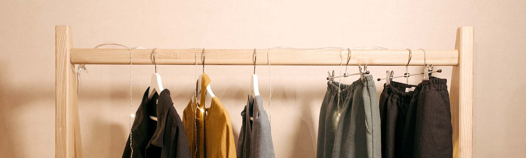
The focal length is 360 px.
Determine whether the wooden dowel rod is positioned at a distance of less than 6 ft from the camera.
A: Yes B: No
A
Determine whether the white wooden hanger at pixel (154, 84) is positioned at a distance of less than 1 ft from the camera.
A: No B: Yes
A
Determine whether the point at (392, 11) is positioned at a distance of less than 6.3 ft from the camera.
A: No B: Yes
B
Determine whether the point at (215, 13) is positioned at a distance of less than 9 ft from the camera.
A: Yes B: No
A
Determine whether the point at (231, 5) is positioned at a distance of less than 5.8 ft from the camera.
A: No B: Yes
B
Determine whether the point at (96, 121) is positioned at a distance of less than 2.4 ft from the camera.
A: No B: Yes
A
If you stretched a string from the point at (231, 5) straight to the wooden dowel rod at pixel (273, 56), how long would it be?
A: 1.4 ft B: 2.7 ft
A
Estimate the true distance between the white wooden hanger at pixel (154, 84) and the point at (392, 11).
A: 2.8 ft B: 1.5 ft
A
